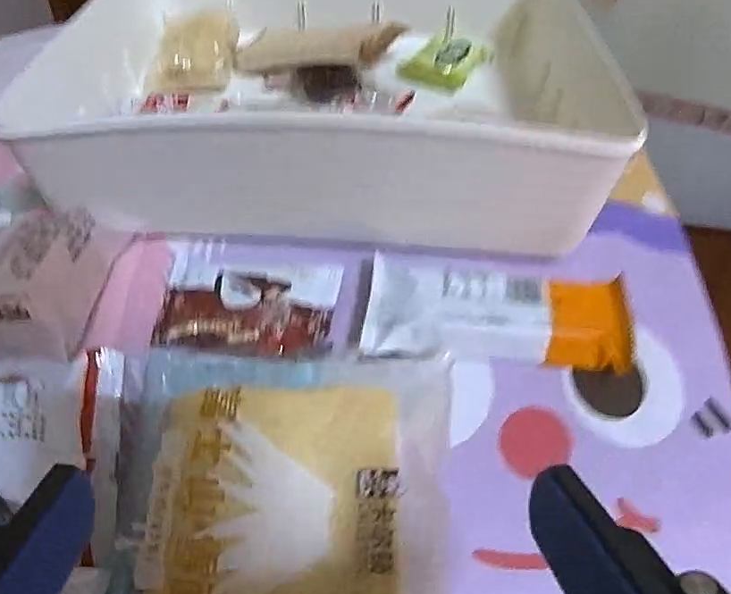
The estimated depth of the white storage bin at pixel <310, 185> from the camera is 237 mm.
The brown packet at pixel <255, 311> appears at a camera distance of 238 mm.
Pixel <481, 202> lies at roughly 239 mm from the camera.
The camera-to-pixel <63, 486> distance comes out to 89 mm.
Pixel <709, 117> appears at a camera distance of 949 mm.
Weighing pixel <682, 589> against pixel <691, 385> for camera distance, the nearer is pixel <682, 589>.
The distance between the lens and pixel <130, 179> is 237 mm.
